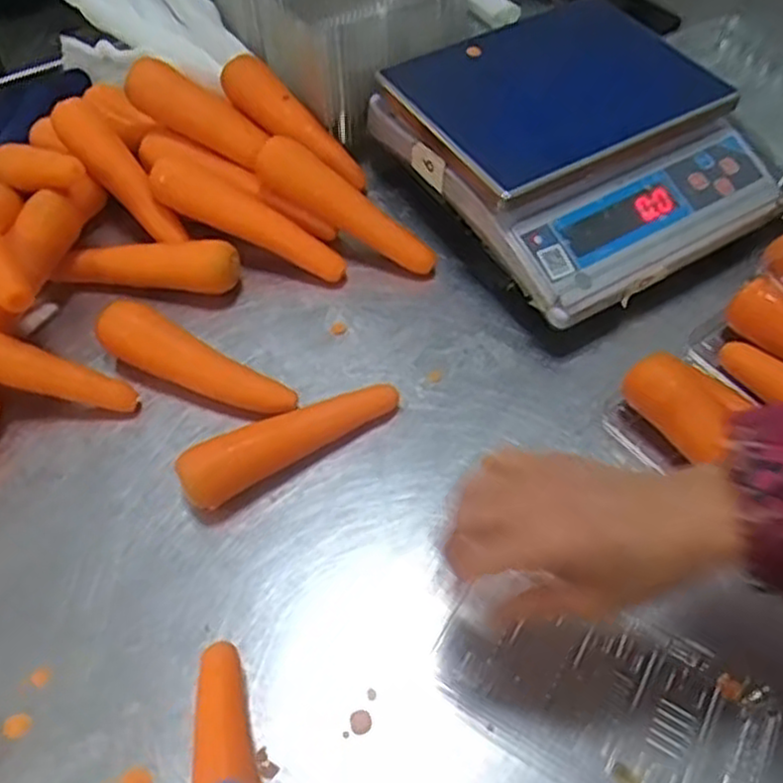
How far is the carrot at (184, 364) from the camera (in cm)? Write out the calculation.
Edge pixels: (102, 310), (279, 414)
Real size ≈ 16.9 cm
Size in the image = √((279 − 102)² + (414 − 310)²) = 205 px
Focal length ≈ 730 px
Depth = focal length × real size / size in the image = 730 × 16.9 / 205 = 60.2 cm
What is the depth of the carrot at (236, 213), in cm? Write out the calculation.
Edge pixels: (150, 170), (346, 268)
Real size ≈ 20.4 cm
Size in the image = √((346 − 150)² + (268 − 170)²) = 219 px
Depth = focal length × real size / size in the image = 730 × 20.4 / 219 = 68.0 cm
